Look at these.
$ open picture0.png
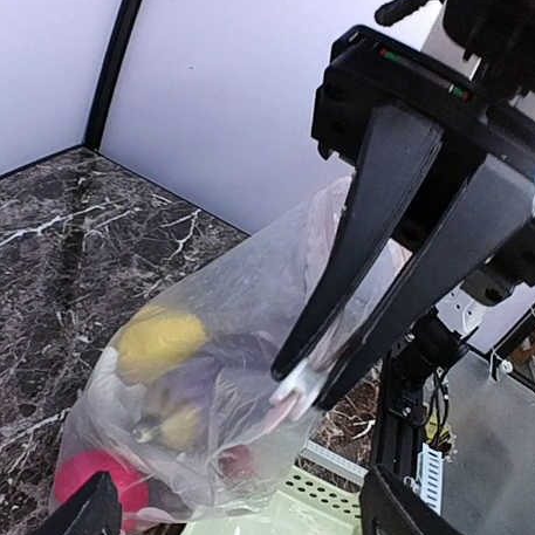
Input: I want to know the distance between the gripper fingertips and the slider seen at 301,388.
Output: approx 3.1 centimetres
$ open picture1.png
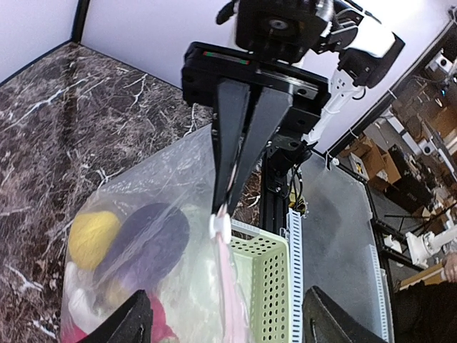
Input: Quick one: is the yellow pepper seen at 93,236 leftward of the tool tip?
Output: yes
